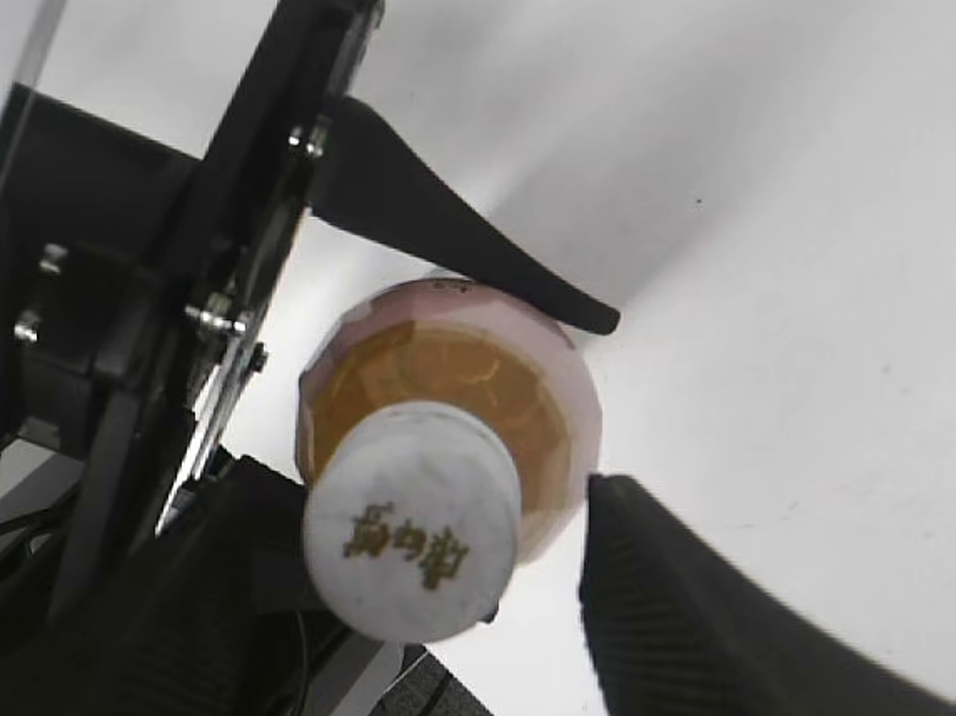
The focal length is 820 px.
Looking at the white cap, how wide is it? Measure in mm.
29
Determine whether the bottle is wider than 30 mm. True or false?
True.
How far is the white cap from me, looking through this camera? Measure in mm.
108
